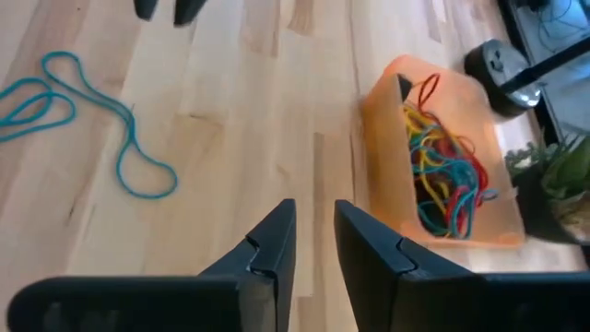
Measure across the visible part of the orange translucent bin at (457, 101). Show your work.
Real span ≈ 13.8 cm
Edge pixels: (367, 160), (498, 147)
Span in the image = √((498 - 367)² + (160 - 147)²) = 132 px
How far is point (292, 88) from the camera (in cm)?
31.8
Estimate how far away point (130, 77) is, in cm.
25.6
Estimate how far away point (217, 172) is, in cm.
25.4
